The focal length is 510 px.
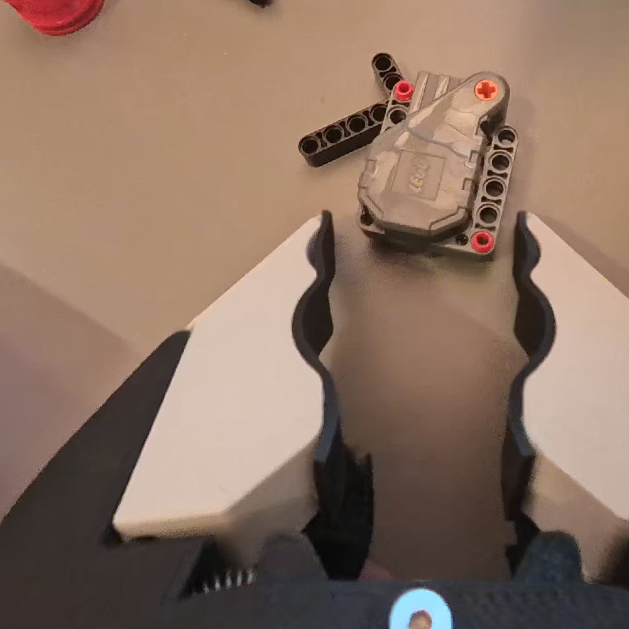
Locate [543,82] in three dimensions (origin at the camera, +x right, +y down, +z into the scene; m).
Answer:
(0.074, -0.075, 0.146)

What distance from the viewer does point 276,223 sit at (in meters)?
0.164

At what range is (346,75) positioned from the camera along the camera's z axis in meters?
0.166

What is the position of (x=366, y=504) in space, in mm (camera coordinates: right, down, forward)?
(16, 51, 142)

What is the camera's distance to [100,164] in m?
0.186

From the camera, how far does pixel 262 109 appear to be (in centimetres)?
17.2

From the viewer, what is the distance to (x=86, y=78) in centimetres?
19.3

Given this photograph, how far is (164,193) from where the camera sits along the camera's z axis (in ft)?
0.580

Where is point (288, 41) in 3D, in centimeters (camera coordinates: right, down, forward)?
(-0.8, -9.5, 17.4)

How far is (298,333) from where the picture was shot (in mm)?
94

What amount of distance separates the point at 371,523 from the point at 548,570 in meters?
0.091

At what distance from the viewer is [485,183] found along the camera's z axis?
132 mm

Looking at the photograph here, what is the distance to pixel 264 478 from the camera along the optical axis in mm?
71
